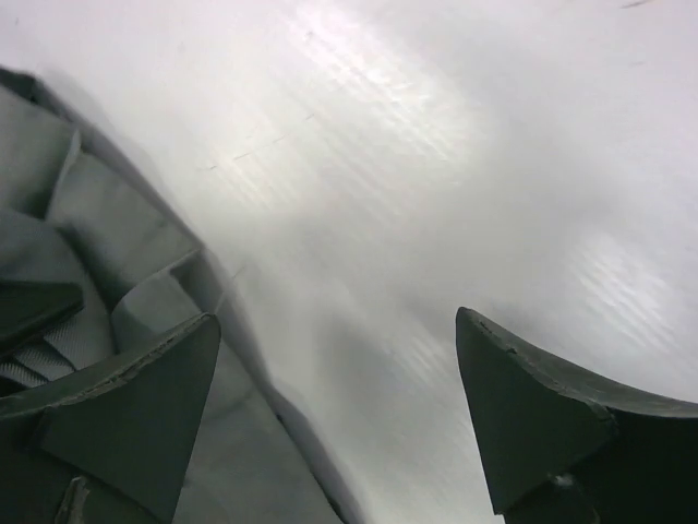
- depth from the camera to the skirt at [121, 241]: 21.1 cm.
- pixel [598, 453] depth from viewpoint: 6.3 cm.
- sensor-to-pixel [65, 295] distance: 18.8 cm.
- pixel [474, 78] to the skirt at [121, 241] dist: 17.8 cm.
